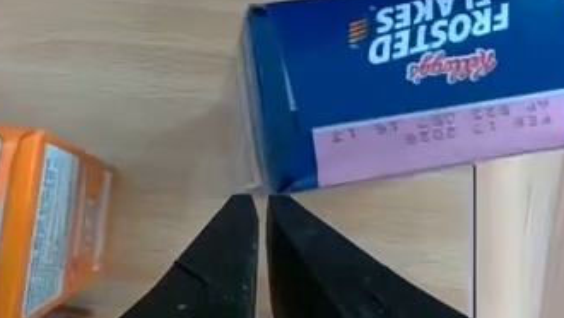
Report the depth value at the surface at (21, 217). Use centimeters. 10.6cm
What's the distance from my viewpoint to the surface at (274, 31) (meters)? 0.118m
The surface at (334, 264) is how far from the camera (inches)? 3.1in
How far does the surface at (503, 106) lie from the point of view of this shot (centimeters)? 12.2cm
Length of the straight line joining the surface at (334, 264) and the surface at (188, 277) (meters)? 0.020m
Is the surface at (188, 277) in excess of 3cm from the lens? yes
